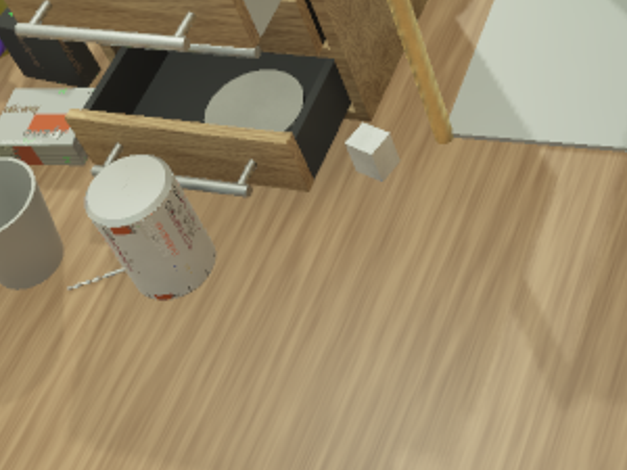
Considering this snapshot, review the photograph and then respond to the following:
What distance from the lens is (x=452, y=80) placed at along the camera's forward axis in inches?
49.16

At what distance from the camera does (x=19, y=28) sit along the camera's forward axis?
1.12 metres

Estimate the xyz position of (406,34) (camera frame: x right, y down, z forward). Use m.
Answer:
(0.074, -0.160, 1.104)

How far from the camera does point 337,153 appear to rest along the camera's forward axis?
1235 millimetres

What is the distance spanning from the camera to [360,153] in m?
1.18

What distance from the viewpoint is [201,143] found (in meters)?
1.20

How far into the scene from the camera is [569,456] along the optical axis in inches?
38.78

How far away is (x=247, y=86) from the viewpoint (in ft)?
4.25

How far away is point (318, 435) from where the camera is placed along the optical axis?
106.0 cm

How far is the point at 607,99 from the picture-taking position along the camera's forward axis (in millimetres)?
1173
